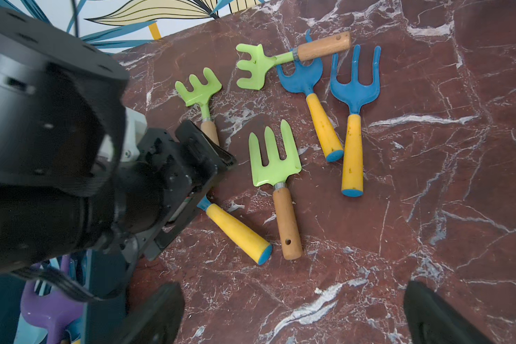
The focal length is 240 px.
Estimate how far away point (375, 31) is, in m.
0.39
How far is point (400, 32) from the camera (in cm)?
37.8
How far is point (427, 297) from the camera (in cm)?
8.2
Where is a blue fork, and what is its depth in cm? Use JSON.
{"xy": [354, 94], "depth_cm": 33.8}
